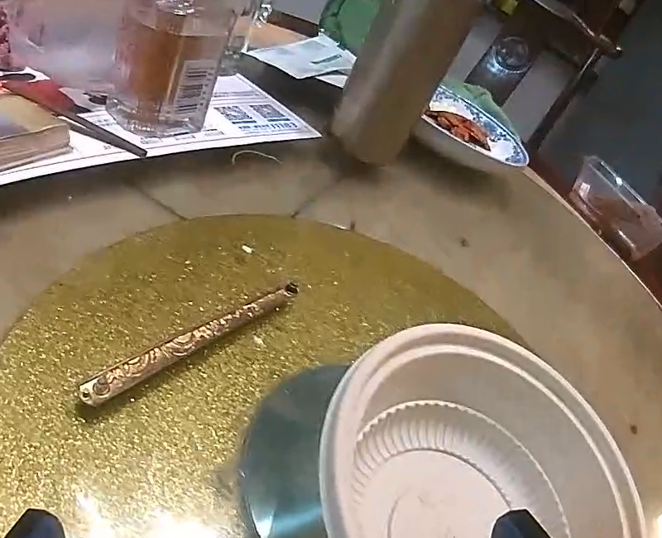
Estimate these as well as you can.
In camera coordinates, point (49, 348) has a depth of 0.17 m.
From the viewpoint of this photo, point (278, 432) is 0.18 m away.
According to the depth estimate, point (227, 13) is 0.28 m from the camera.
